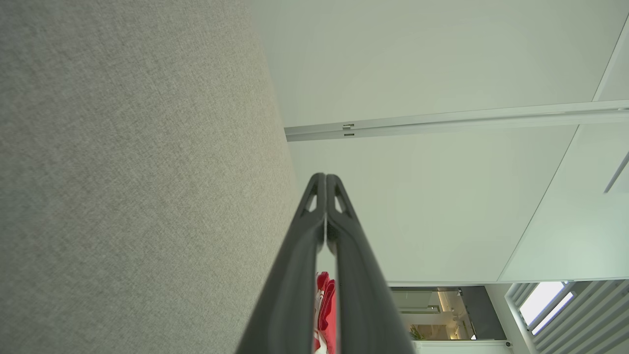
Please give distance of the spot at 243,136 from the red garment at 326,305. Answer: About 16.2 inches.
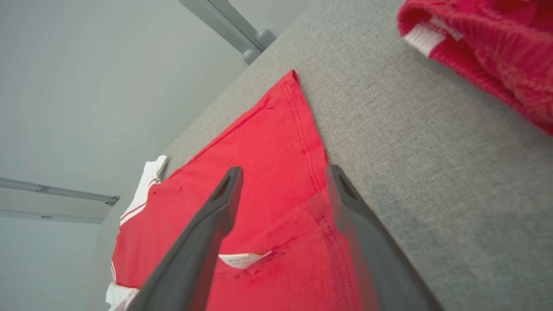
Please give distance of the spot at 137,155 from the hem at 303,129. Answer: About 32.2 inches.
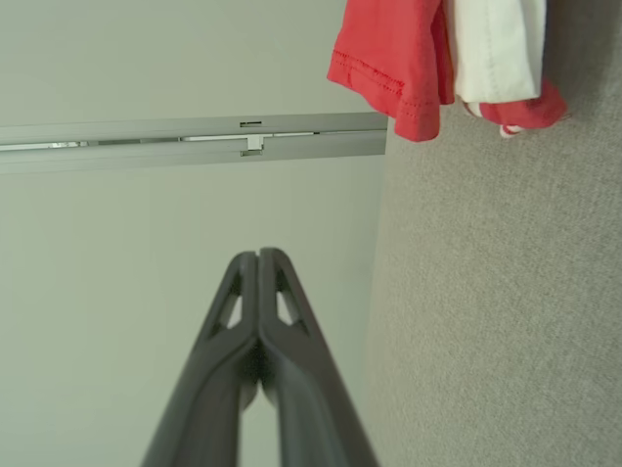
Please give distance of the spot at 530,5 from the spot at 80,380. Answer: About 27.0 inches.
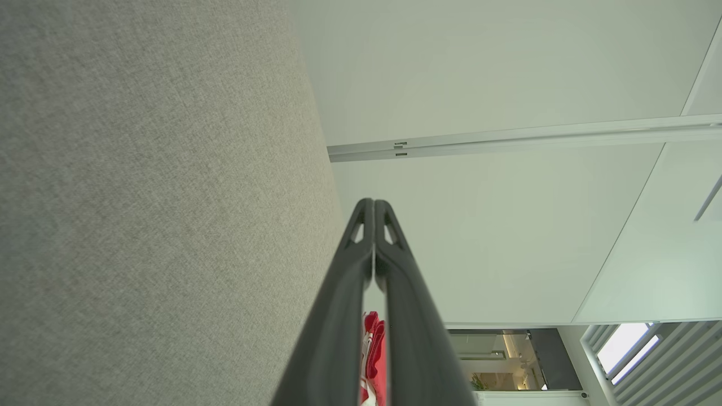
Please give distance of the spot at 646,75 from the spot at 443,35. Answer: About 20.1 inches.
